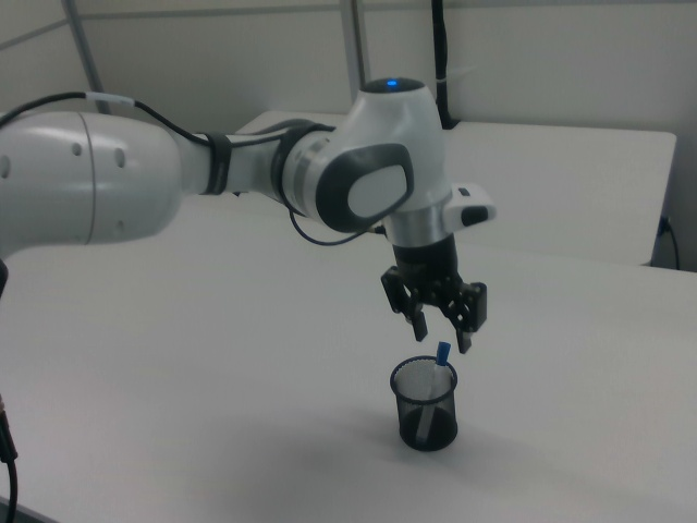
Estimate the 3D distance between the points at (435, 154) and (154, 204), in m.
0.304
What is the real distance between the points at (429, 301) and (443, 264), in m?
0.073
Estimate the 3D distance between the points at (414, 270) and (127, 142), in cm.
37.0
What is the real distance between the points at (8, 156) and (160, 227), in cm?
13.0
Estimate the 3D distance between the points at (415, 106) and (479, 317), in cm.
28.4
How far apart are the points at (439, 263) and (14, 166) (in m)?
0.455
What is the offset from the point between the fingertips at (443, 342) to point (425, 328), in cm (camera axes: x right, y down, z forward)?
-2.2, -1.7, 1.8
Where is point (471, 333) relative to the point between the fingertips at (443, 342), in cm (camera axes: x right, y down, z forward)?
2.9, -1.6, -3.8
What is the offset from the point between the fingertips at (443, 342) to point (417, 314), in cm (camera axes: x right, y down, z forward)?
-3.5, -3.7, -0.2
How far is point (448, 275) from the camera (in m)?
0.780
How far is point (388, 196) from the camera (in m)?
0.668
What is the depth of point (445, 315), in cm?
81.4
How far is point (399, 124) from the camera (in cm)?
66.8
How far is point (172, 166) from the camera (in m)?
0.554
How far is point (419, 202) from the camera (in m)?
0.717
